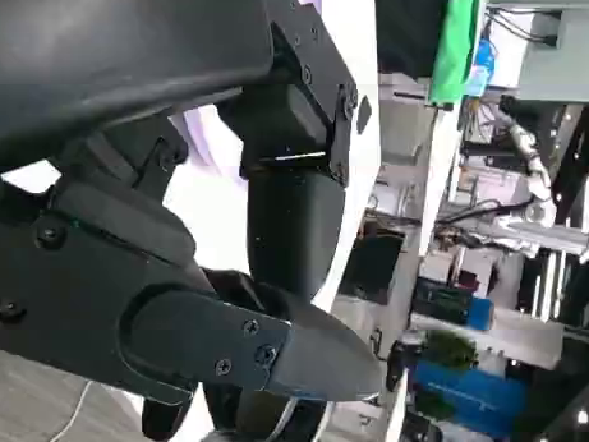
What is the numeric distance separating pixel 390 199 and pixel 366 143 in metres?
1.912

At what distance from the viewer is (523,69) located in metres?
1.400

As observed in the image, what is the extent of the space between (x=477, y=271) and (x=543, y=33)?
4402mm

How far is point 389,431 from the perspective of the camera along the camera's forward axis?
2.693m

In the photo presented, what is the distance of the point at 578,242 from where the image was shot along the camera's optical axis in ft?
7.802

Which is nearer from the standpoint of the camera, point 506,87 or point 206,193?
point 206,193

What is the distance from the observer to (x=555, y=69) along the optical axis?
4.482 feet

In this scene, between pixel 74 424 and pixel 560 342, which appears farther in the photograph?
pixel 560 342

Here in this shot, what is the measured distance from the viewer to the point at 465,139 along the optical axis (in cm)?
293.5

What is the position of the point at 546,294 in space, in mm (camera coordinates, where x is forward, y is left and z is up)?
(5207, -2572, -755)

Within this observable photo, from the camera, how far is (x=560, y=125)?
264.5 cm

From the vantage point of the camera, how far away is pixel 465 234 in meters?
2.847

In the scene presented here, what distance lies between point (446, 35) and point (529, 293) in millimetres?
5036

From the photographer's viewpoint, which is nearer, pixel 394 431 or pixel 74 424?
pixel 74 424

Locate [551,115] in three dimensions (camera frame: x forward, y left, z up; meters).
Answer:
(2.606, -1.325, 0.547)

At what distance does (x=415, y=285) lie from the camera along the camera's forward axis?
18.646 feet

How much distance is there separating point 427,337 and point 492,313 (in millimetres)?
727

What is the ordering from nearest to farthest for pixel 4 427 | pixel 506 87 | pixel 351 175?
pixel 351 175, pixel 4 427, pixel 506 87

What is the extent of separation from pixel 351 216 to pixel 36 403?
1.076m

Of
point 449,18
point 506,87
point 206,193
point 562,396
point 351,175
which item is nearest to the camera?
point 206,193

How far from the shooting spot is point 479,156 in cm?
288.9

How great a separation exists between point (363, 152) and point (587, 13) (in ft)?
3.627

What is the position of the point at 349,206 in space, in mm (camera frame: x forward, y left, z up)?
(753, -81, 22)
